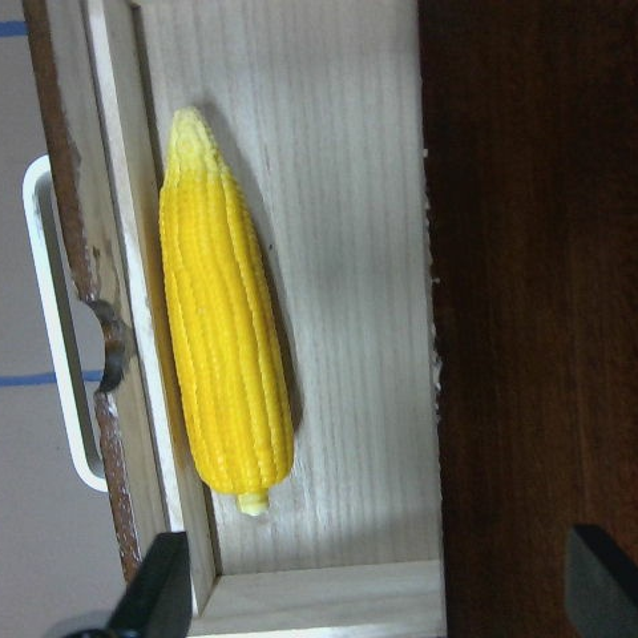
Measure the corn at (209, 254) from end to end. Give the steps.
Physical size ≈ 20.1 cm
Edges: (185, 109), (254, 515)
Size in pixels = √((254 − 185)² + (515 − 109)²) = 412 px
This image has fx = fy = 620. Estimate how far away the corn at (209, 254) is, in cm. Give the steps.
Distance = focal length × physical size ÷ size in pixels = 620 × 20.1 ÷ 412 = 30.2 cm
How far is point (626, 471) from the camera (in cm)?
23.5
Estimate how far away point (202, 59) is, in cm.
28.8
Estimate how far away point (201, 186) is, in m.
0.27
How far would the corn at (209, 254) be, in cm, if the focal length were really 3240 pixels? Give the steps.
Distance = focal length × physical size ÷ size in pixels = 3240 × 20.1 ÷ 412 = 158.1 cm
